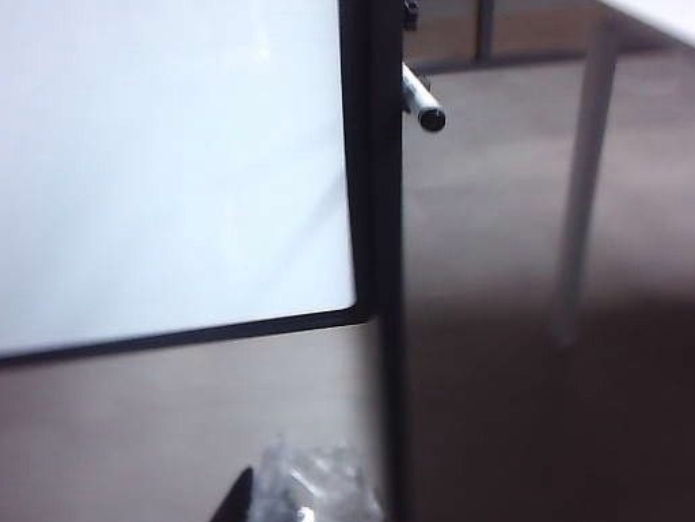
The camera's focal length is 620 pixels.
Prompt: what depth is the spot at column 482, row 170 at
Roughly is fine. Write numbers in words.
Response: seven feet

Prompt: Need to know if the spot at column 455, row 303 is further from the camera than the spot at column 367, row 400. Reply YES or NO.
Response: YES

Prompt: Give me the range from the camera to the spot at column 441, row 430. Roughly is fine. Write numbers in words.
Response: four feet

Prompt: Range to the spot at column 436, row 41? Roughly is fine. Write numbers in words.
Response: ten feet

Prompt: Less than 0.9 feet from the camera: is that where the marker pen at column 422, row 101 is? Reply YES or NO.
Response: NO

Prompt: distance camera the spot at column 148, row 404
Roughly is fine. Write numbers in words.
Response: five feet

